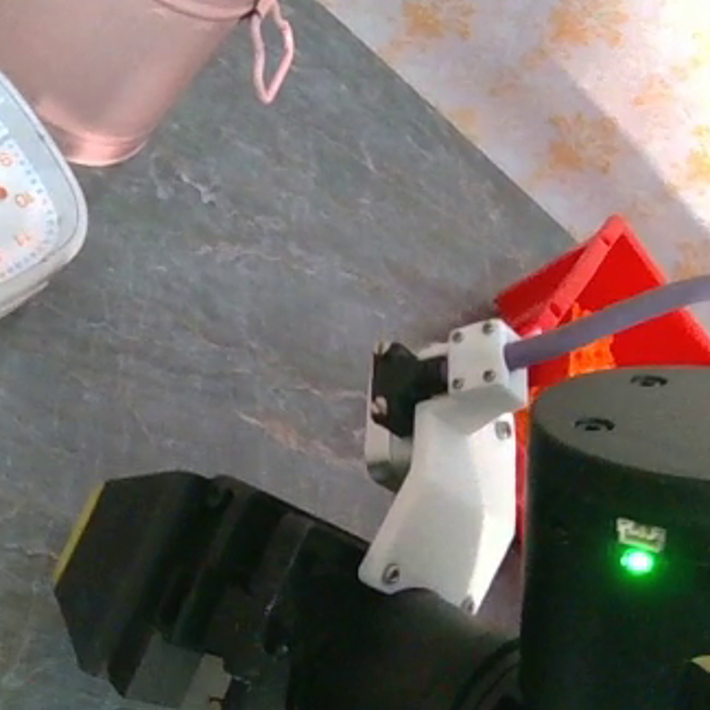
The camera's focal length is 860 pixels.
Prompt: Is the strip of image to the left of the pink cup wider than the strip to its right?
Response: no

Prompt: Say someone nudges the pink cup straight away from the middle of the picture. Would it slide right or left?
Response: left

